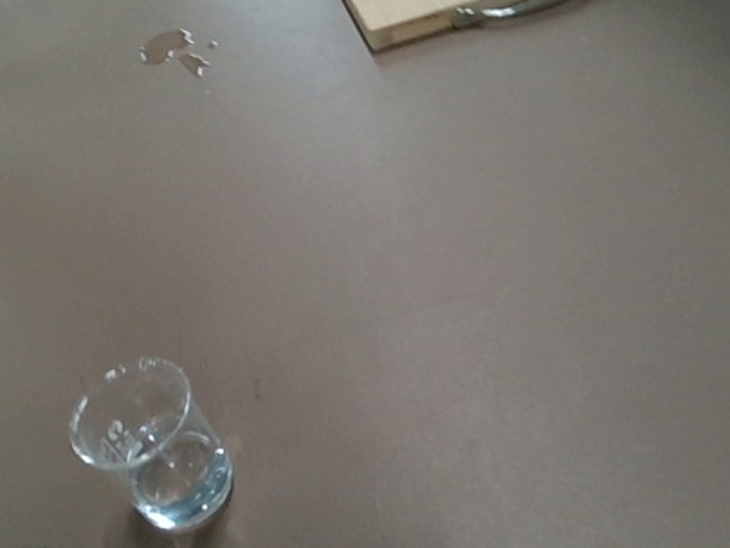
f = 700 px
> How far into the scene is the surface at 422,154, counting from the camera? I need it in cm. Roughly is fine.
About 42 cm.
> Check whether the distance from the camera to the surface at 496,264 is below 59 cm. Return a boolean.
true
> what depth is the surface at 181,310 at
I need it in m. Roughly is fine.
0.37 m from the camera.
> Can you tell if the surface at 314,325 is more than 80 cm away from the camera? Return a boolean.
false
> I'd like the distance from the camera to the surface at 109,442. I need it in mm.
It's roughly 301 mm from the lens.
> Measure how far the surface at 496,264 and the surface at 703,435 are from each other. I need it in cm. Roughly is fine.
They're about 12 cm apart.
